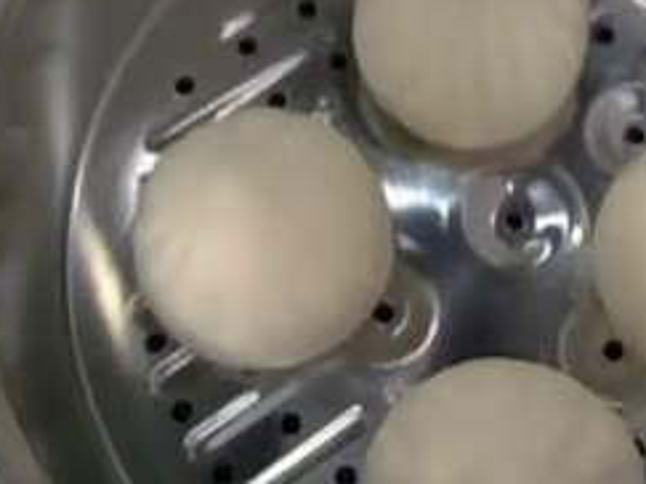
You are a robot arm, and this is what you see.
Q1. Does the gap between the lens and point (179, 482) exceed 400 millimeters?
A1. no

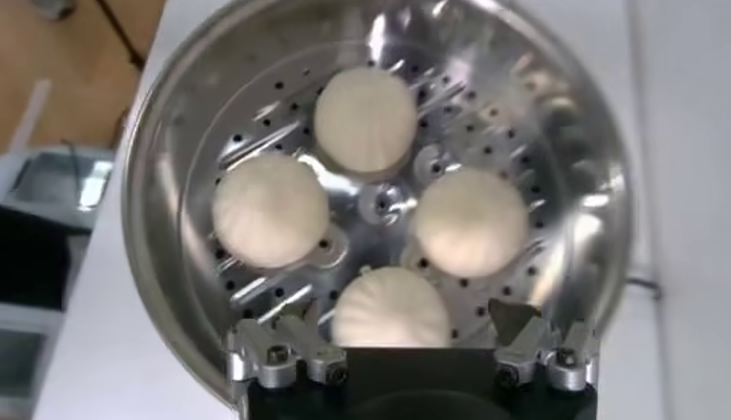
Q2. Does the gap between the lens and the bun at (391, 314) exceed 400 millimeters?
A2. no

